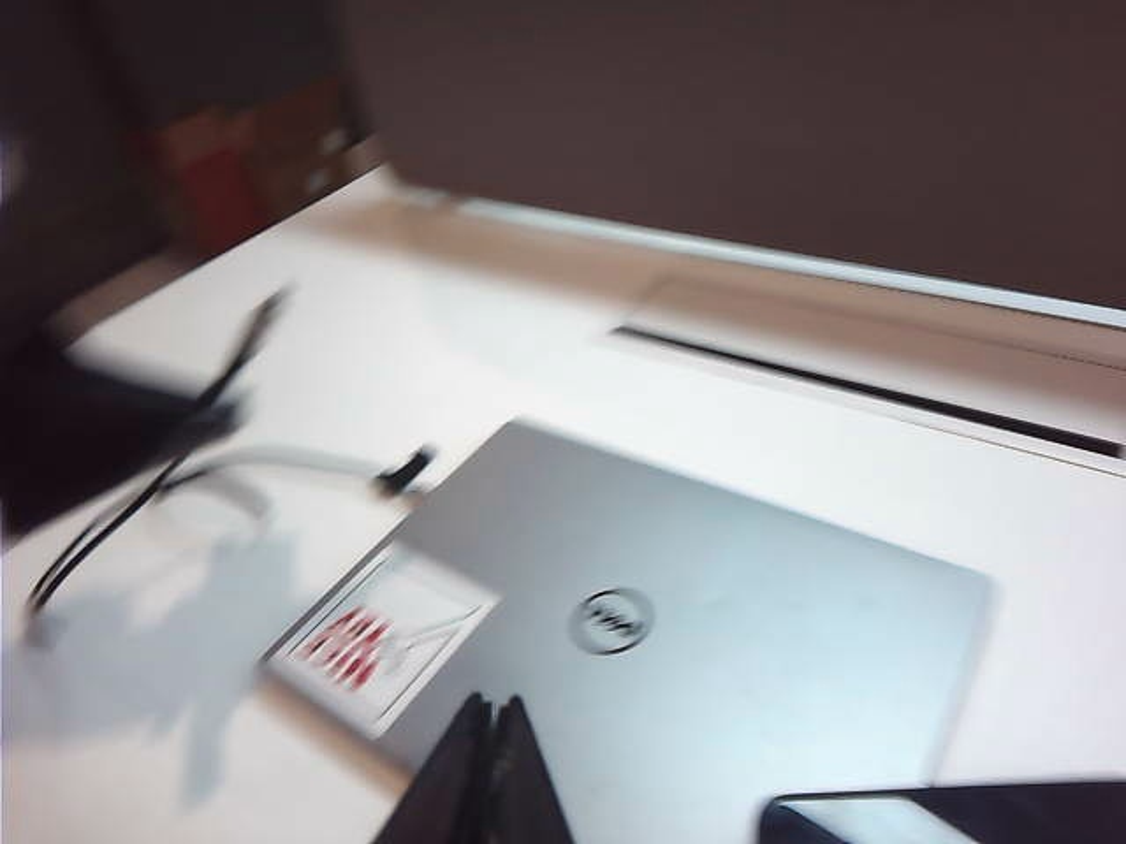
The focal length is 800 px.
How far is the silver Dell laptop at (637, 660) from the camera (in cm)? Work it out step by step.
Real span ≈ 32.0 cm
Endpoints: (356, 567), (937, 760)
Span in the image = √((937 - 356)² + (760 - 567)²) = 612 px
Depth = focal length · real span / span in the image = 800 · 32.0 / 612 = 41.8 cm
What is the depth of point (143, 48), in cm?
243.8
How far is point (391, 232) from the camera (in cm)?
89.7
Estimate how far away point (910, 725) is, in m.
0.354
